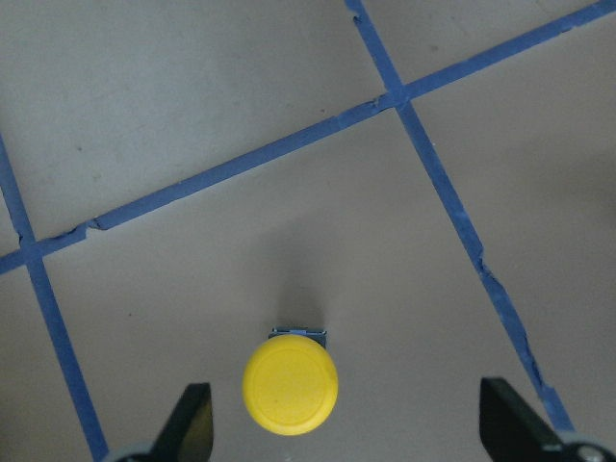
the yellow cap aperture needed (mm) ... 38
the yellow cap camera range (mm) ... 181
